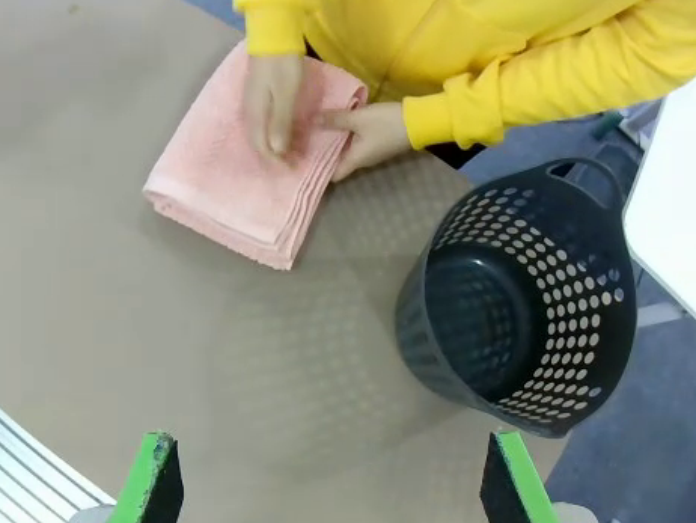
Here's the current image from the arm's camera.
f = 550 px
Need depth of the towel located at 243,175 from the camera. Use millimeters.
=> Approximately 614 millimeters.
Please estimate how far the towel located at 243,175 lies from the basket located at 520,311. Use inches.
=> It comes to 15.4 inches.
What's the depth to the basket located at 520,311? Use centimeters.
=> Around 69.4 centimeters.
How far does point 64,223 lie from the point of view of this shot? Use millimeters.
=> 624 millimeters or so.
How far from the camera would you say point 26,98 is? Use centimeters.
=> 65.3 centimeters, roughly.
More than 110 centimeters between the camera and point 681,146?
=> No
